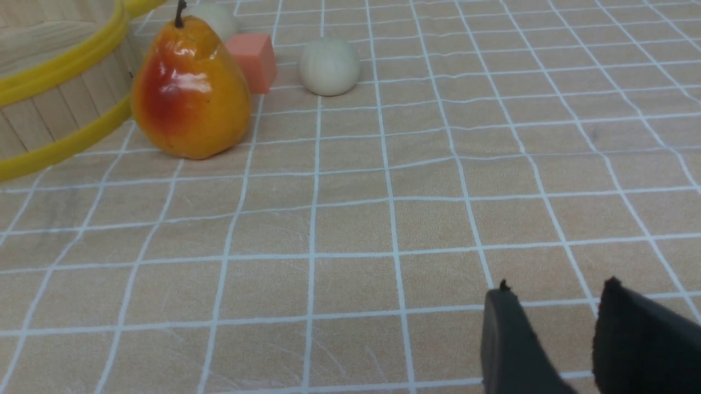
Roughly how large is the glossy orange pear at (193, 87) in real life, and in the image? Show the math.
True size ≈ 7.8 cm
Edge pixels: (138, 124), (235, 61)
Apparent size = √((235 - 138)² + (124 - 61)²) = 116 px
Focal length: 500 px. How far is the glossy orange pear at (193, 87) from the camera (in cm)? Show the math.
Distance from the camera = focal length × true size / apparent size = 500 × 7.8 / 116 = 33.6 cm
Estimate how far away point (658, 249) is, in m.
0.283
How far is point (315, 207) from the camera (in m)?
0.318
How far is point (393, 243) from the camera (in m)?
0.293
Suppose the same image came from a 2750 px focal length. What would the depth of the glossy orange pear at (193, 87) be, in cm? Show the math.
Distance from the camera = focal length × true size / apparent size = 2750 × 7.8 / 116 = 184.9 cm
